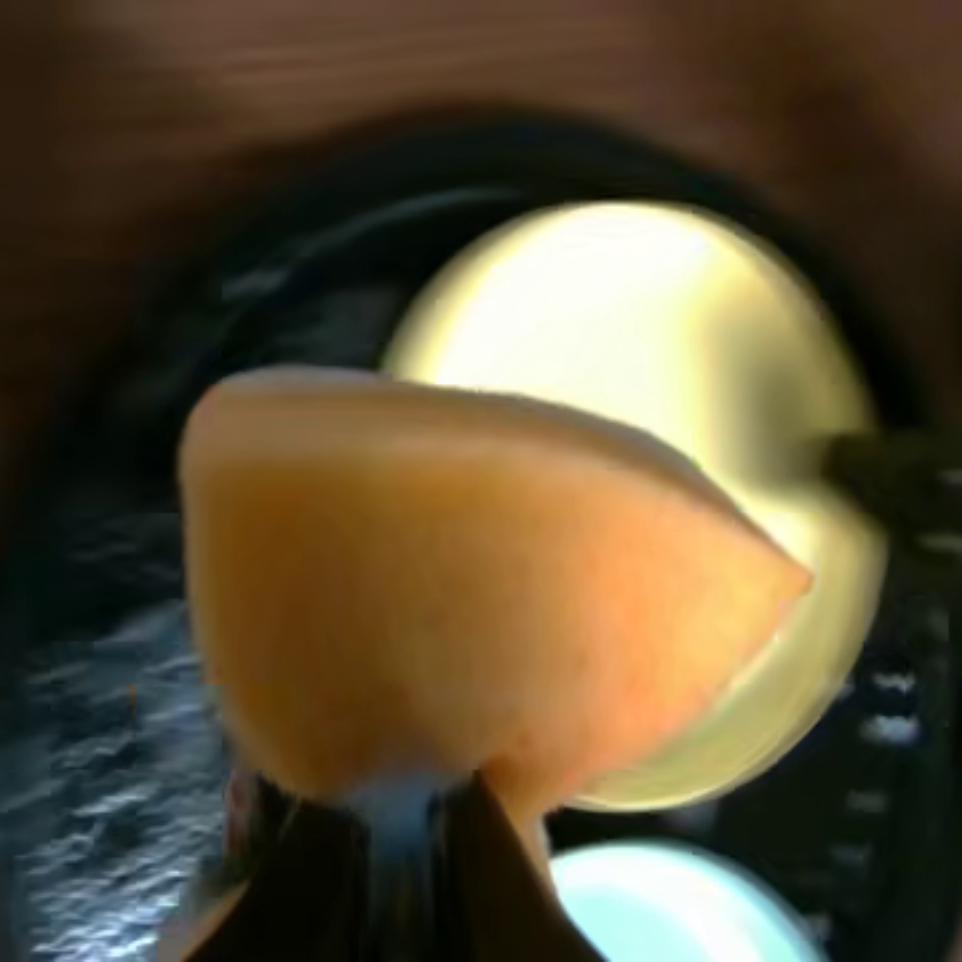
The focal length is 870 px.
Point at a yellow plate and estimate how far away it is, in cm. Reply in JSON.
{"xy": [621, 311], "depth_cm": 28.0}
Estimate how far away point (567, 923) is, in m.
0.059
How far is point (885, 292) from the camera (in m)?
0.333
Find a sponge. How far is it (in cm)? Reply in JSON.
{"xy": [490, 591], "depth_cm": 9.7}
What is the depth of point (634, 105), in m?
0.291
